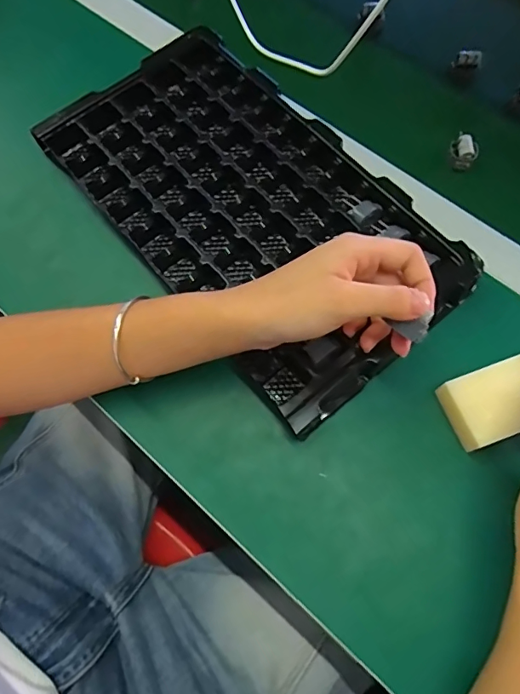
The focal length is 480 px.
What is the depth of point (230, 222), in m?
0.400
